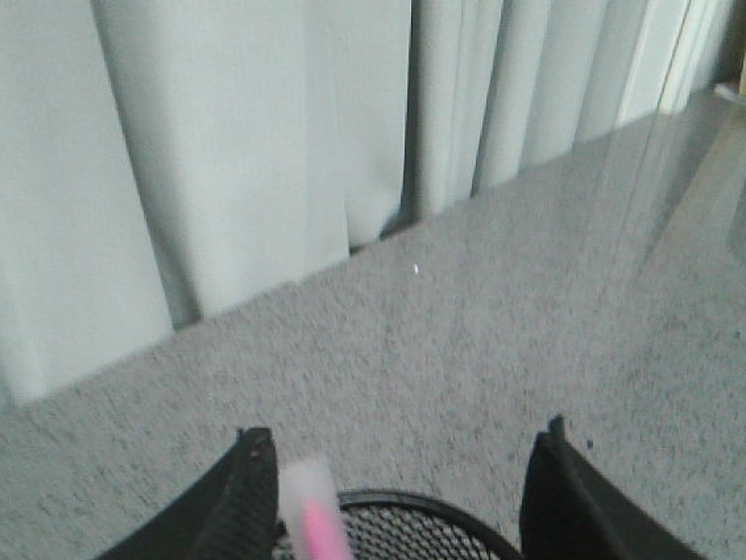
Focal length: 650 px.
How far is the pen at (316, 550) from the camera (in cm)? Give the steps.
Real size ≈ 1.4 cm
Opposite edges: (295, 557), (348, 542)
Size in pixels = √((348 - 295)² + (557 - 542)²) = 55 px
Depth = focal length × real size / size in pixels = 650 × 1.4 / 55 = 16.5 cm
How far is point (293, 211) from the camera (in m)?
0.417
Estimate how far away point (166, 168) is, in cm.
35.9
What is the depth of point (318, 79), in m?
0.383
